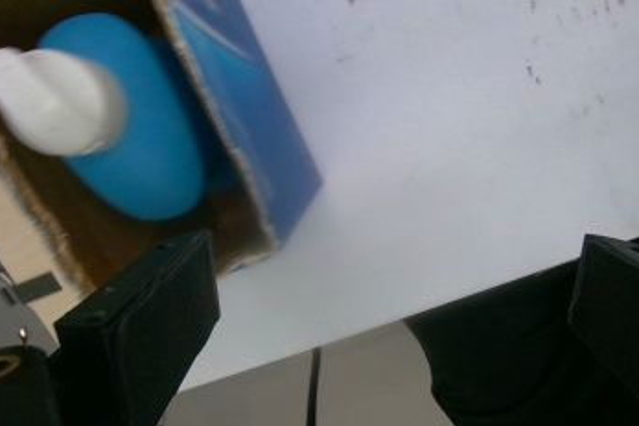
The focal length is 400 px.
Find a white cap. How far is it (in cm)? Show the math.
Pixel: (48, 98)
Endpoints: (50, 50), (50, 153)
Size in pixels = 153 - 50 = 103 px
Actual size ≈ 3.2 cm
Depth = focal length * actual size / size in pixels = 400 * 3.2 / 103 = 12.4 cm
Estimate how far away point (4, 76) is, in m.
0.117
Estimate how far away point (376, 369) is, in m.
1.111
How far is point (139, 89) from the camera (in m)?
0.148
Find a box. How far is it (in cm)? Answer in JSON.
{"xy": [256, 139], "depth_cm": 19.3}
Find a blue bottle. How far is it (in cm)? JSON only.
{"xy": [140, 139], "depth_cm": 14.9}
